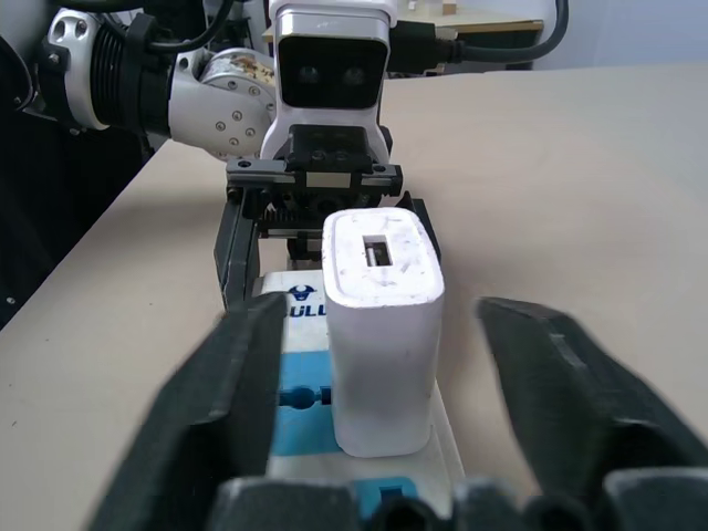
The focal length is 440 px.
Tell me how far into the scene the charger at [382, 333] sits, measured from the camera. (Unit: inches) approx. 3.5 inches
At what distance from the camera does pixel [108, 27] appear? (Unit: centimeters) approx. 22.5 centimeters
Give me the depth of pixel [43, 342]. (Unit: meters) approx. 0.198 meters
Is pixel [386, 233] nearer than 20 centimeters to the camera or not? yes
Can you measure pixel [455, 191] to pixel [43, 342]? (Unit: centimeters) approx. 25.7 centimeters
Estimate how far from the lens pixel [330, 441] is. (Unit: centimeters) approx. 11.0 centimeters
